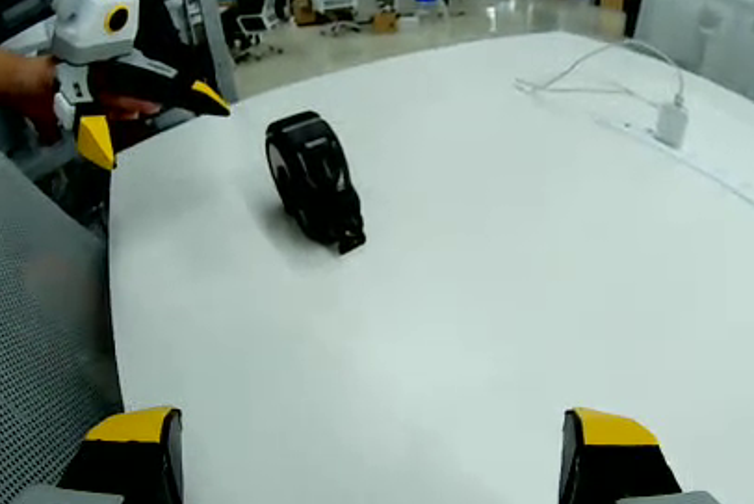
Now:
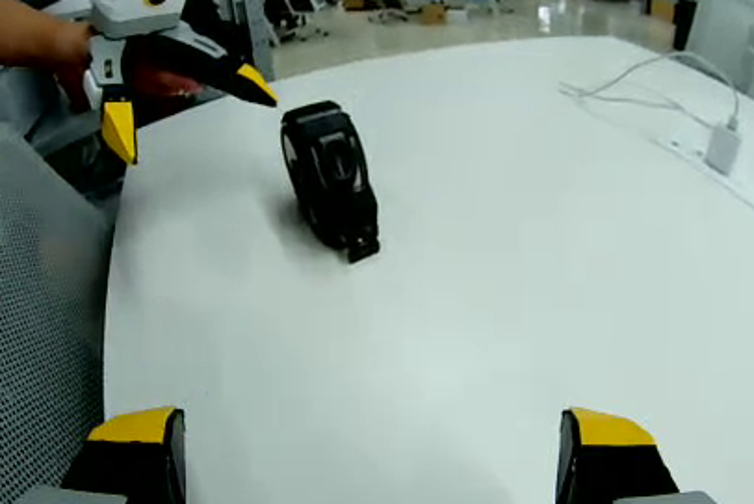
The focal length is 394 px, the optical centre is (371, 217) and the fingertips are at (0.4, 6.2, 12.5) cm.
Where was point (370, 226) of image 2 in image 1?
[355, 219]
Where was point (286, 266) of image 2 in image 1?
[277, 265]
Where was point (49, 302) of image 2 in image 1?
[51, 321]
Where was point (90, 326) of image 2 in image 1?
[93, 341]
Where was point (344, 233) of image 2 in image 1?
[332, 228]
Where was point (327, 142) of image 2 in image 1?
[313, 147]
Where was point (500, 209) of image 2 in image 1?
[469, 197]
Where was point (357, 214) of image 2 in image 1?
[342, 210]
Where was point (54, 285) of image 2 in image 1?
[55, 303]
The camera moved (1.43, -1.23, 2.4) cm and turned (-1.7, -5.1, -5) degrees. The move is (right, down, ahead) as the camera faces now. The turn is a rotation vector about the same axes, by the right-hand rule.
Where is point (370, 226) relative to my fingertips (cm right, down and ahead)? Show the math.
Match in image 1: (355, 219)
Lens distortion: small
With the camera's turn undone = (355, 219) rotated by (1.7, 5.1, 5) degrees = (390, 207)
Disparity in x = 390 − 370 = 20 px
Pixels from centre = 390 − 371 = 19 px
Depth = (focal length × move right − pixels from centre × move ahead) ÷ disparity = (394 × 1.43 − 19 × 2.4) ÷ 20 = (563.42 − 45.6) ÷ 20 = 517.82 ÷ 20 = 25.9 cm
Right of the camera = (x − centre x) × depth ÷ focal length = (370 − 371) × 25.9 ÷ 394 = -0.1 cm
Down from the camera = (y − centre y) × depth ÷ focal length = (226 − 217) × 25.9 ÷ 394 = 0.6 cm
From the fingertips = (right, down, depth) − fingertips = (-0.1, 0.6, 25.9) − (0.4, 6.2, 12.5) = (-0.5, -5.6, 13.4) cm
Is that point where the fingertips would close? no
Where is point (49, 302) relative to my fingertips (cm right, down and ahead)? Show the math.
Match in image 1: (51, 321)
Lens distortion: too large to triangulate
Depth by eye ≈ 20.9 cm
Right of the camera ≈ -23.2 cm
Down from the camera ≈ 6.1 cm
From the fingertips = (right, down, depth) − fingertips = (-23.2, 6.1, 20.9) − (0.4, 6.2, 12.5) = (-23.6, -0.1, 8.4) cm
Is that point where the fingertips would close? no
